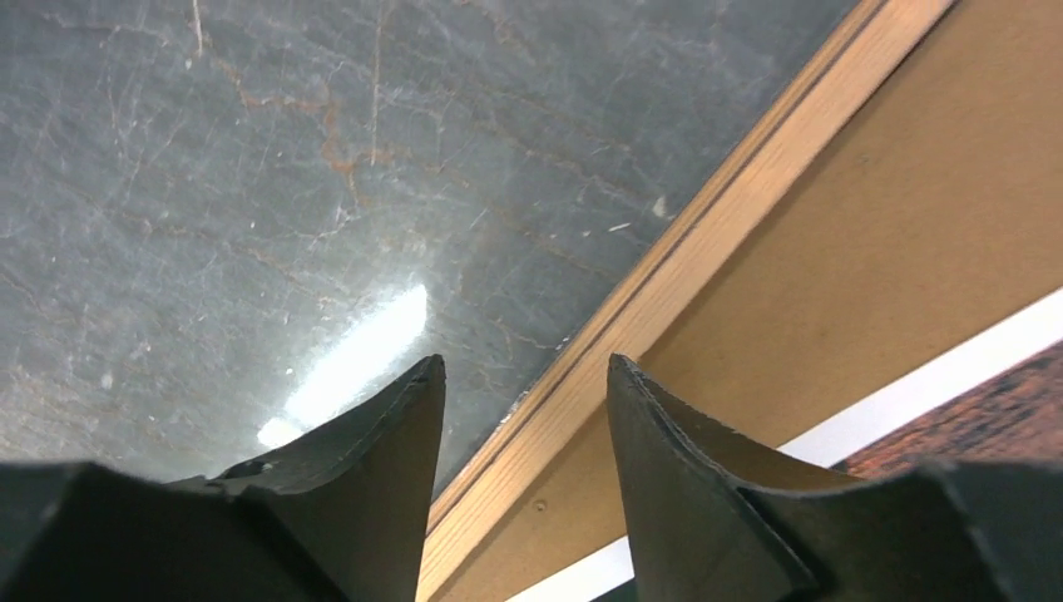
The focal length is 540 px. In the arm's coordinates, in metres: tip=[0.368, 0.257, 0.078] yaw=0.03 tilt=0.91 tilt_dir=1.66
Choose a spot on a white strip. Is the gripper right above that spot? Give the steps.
White strip: pixel (1028, 332)
Where the gripper would land: (537, 350)
Error right in the picture ≈ 0.179 m
Error up in the picture ≈ 0.008 m
Picture right, in the arm's axes = (cos(yaw), sin(yaw)) = (cos(0.03), sin(0.03)) = (1.000, 0.030)
Picture up, in the arm's axes = (-sin(yaw), cos(yaw)) = (-0.030, 1.000)
Move = error right × picture right + error up × picture up = 0.179 × (1.000, 0.030) + 0.008 × (-0.030, 1.000) = (0.179, 0.013) m
New position = tip + move = (0.368, 0.257) + (0.179, 0.013) = (0.547, 0.270) m
Length of the move = √(0.179² + 0.013²) = 0.179 m
Lined up (within 0.02 m)? 0.179 ≥ 0.02, so no
